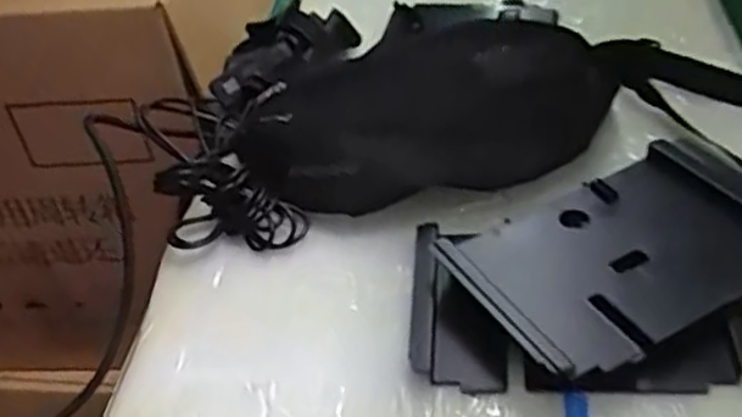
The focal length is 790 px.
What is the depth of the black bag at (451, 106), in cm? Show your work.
Edge pixels: (246, 164), (610, 74)
Actual size ≈ 27.6 cm
Apparent size = √((610 − 246)² + (164 − 74)²) = 375 px
Distance = focal length × actual size / apparent size = 790 × 27.6 / 375 = 58.1 cm
